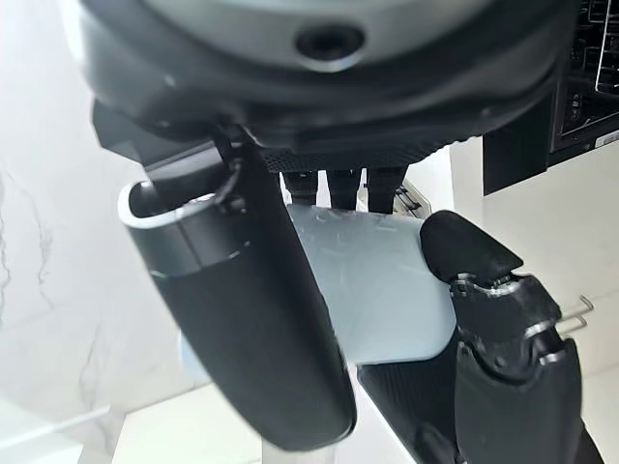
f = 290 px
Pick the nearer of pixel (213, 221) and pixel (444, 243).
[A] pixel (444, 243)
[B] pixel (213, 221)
B

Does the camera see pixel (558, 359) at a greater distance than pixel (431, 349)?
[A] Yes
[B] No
B

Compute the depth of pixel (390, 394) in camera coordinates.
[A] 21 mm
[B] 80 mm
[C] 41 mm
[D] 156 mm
D

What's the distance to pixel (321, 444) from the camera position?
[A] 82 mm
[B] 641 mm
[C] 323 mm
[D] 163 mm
A

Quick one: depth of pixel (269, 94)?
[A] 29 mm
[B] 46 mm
B

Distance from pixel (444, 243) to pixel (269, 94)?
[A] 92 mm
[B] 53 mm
A

